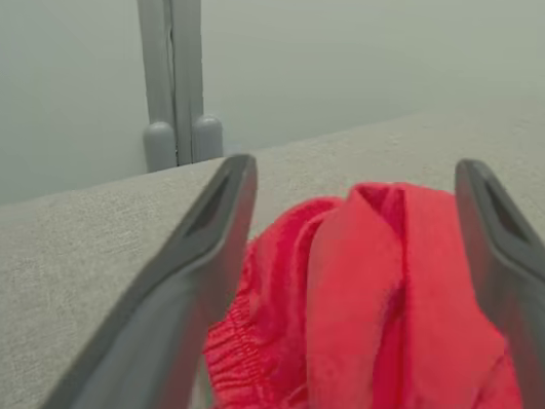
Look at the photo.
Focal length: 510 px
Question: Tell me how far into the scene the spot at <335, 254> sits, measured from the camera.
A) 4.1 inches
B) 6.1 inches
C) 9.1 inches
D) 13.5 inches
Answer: B) 6.1 inches

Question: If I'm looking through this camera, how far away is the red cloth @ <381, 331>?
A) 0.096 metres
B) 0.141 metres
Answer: B) 0.141 metres

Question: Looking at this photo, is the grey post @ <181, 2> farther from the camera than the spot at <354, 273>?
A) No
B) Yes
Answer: B) Yes

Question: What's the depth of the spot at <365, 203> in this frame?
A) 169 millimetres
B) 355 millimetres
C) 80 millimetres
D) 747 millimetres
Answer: A) 169 millimetres

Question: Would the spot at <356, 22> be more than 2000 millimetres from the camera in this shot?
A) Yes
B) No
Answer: B) No

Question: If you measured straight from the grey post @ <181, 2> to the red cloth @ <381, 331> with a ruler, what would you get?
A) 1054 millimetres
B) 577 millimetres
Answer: B) 577 millimetres

